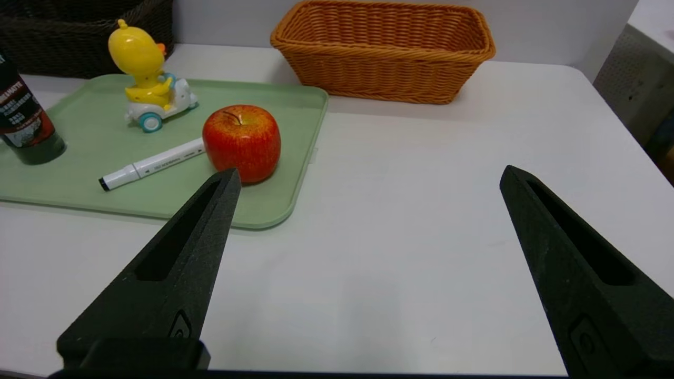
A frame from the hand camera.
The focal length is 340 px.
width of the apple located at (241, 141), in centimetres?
Around 7.4 centimetres.
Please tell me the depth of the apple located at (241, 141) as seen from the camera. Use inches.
Around 12.7 inches.
